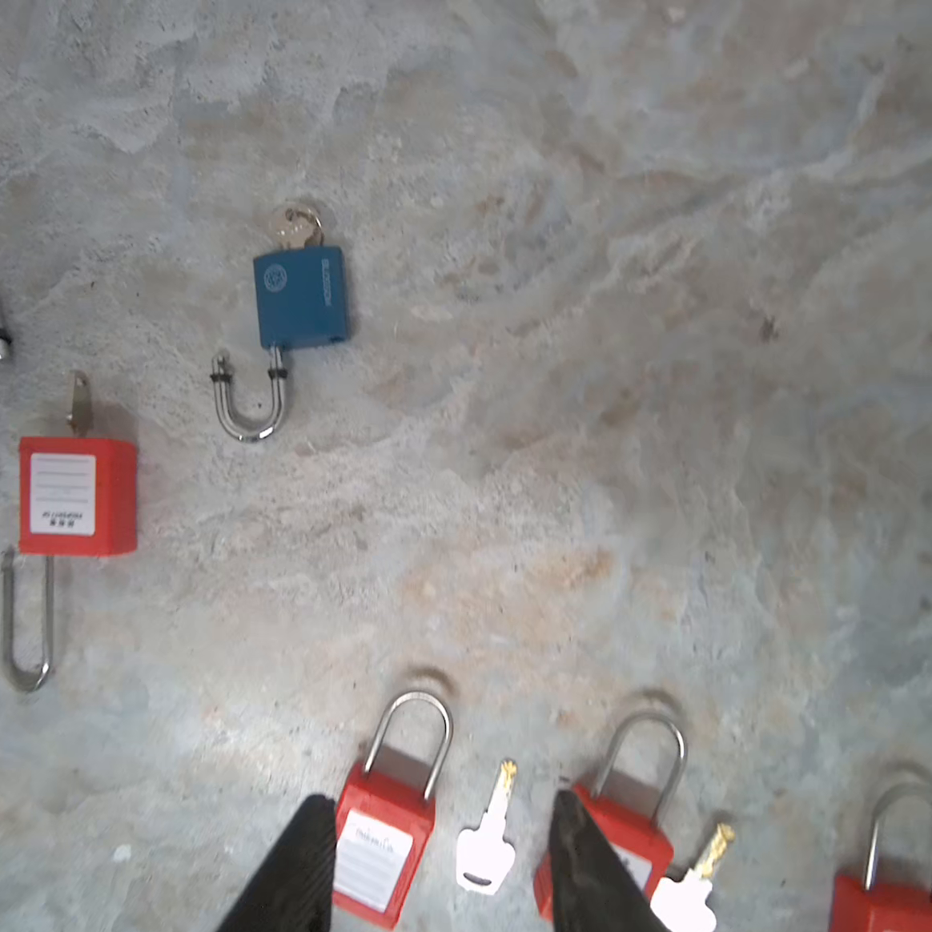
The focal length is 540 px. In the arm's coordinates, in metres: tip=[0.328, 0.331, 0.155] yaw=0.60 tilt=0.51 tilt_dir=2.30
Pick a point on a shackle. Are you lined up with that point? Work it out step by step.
Shackle: at (415, 695)
Going straight down, the gripper lands at: (446, 656)
Error right in the picture ≈ -0.012 m
Error up in the picture ≈ -0.015 m
Picture right, in the arm's axes = (cos(yaw), sin(yaw)) = (cos(0.60), sin(0.60)) = (0.825, 0.565)
Picture up, in the arm's axes = (-sin(yaw), cos(yaw)) = (-0.565, 0.825)
Move = error right × picture right + error up × picture up = -0.012 × (0.825, 0.565) + (-0.015) × (-0.565, 0.825) = (-0.001, -0.019) m
Target = tip + move = (0.328, 0.331) + (-0.001, -0.019) = (0.327, 0.312) m
Length of the move = √((-0.001)² + (-0.019)²) = 0.019 m
Lined up (within 0.02 m)? 0.019 < 0.02, so yes
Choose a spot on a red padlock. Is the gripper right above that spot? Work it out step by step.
Red padlock: at (383, 809)
Going straight down, the gripper lands at: (446, 656)
Error right in the picture ≈ -0.024 m
Error up in the picture ≈ -0.051 m
Picture right, in the arm's axes = (cos(yaw), sin(yaw)) = (cos(0.60), sin(0.60)) = (0.825, 0.565)
Picture up, in the arm's axes = (-sin(yaw), cos(yaw)) = (-0.565, 0.825)
Move = error right × picture right + error up × picture up = -0.024 × (0.825, 0.565) + (-0.051) × (-0.565, 0.825) = (0.009, -0.056) m
Target = tip + move = (0.328, 0.331) + (0.009, -0.056) = (0.337, 0.275) m
Length of the move = √(0.009² + (-0.056)²) = 0.057 m
Lined up (within 0.02 m)? 0.057 ≥ 0.02, so no
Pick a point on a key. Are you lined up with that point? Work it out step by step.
Key: at (484, 855)
Going straight down, the gripper lands at: (446, 656)
Error right in the picture ≈ 0.016 m
Error up in the picture ≈ -0.079 m
Picture right, in the arm's axes = (cos(yaw), sin(yaw)) = (cos(0.60), sin(0.60)) = (0.825, 0.565)
Picture up, in the arm's axes = (-sin(yaw), cos(yaw)) = (-0.565, 0.825)
Move = error right × picture right + error up × picture up = 0.016 × (0.825, 0.565) + (-0.079) × (-0.565, 0.825) = (0.058, -0.056) m
Target = tip + move = (0.328, 0.331) + (0.058, -0.056) = (0.386, 0.275) m
Length of the move = √(0.058² + (-0.056)²) = 0.081 m
Lined up (within 0.02 m)? 0.081 ≥ 0.02, so no
